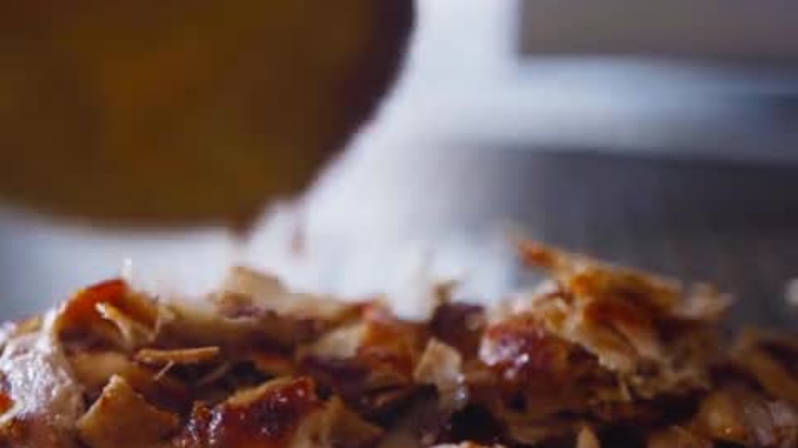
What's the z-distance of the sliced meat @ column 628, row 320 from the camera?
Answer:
39.6 cm, roughly.
